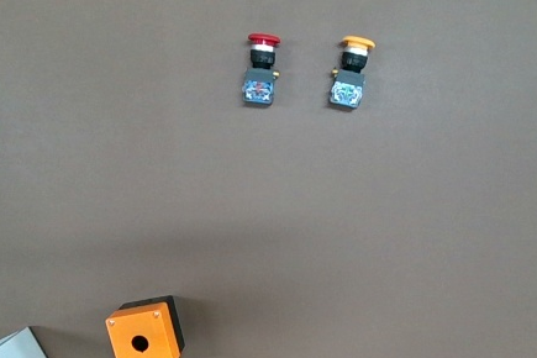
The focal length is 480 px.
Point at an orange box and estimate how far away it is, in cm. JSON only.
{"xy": [145, 332], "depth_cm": 59.2}
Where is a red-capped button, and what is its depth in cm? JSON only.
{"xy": [261, 37], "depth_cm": 54.8}
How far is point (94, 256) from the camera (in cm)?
63.9
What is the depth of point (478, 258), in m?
0.620
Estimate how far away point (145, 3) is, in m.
0.569
